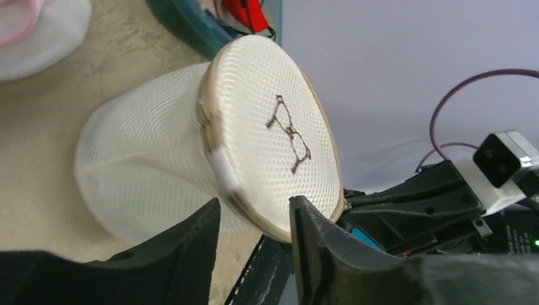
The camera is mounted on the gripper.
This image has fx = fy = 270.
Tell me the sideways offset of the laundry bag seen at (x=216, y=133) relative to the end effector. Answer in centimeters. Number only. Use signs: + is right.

-2.2

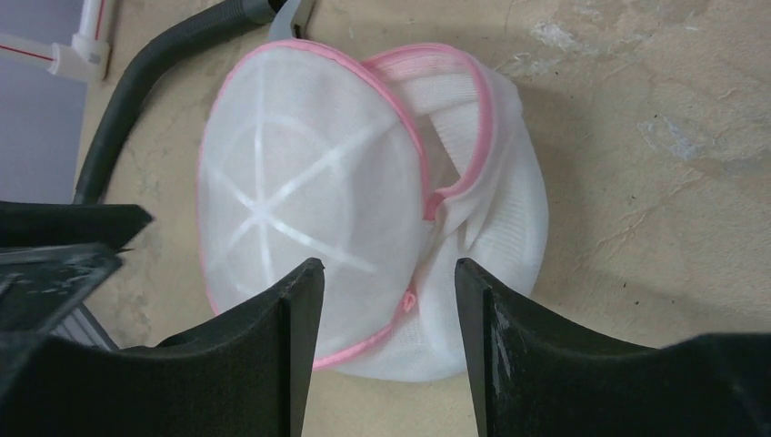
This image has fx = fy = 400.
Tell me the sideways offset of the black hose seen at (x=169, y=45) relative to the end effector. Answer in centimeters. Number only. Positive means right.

-19.0

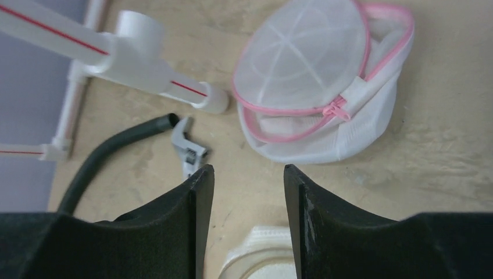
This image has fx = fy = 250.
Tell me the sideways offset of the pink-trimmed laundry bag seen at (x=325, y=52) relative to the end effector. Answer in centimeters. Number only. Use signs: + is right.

7.4

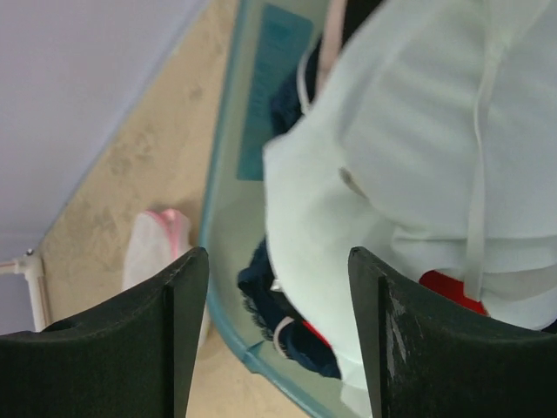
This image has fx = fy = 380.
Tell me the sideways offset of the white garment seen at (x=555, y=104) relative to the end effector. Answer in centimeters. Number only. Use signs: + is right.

10.0

